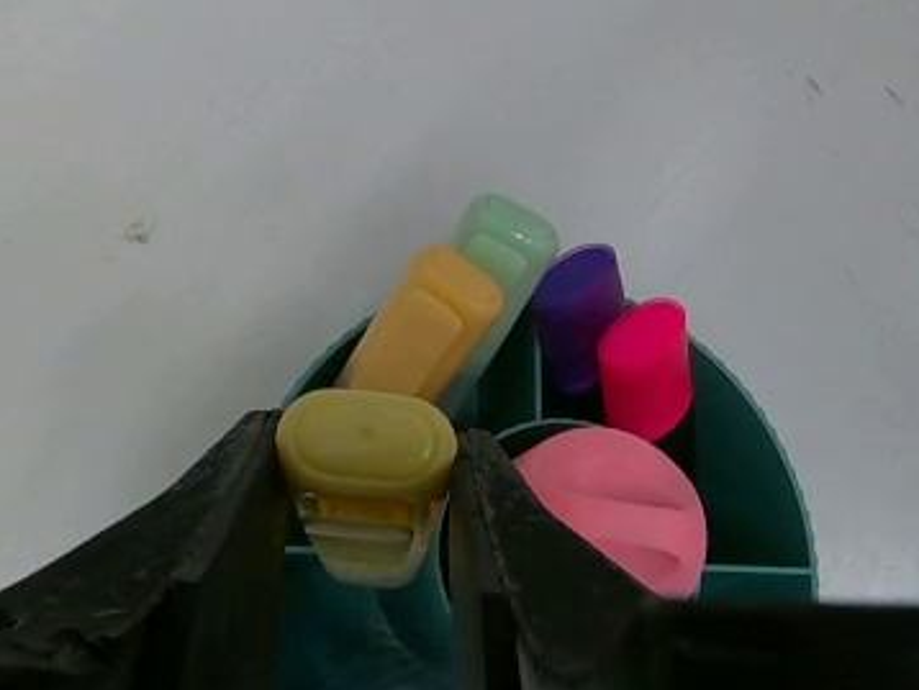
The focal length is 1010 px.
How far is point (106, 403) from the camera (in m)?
0.334
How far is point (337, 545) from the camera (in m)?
0.143
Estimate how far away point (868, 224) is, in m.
0.402
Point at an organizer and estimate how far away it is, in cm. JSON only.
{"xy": [758, 557], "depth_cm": 26.7}
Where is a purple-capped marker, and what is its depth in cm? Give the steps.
Pixel: (576, 301)
Endpoints: (549, 386), (599, 244)
Size in the image = sqrt((599 - 549)^2 + (386 - 244)^2) = 151 px
Actual size: about 3.8 cm
Depth = focal length * actual size / size in the image = 1010 * 3.8 / 151 = 25.4 cm
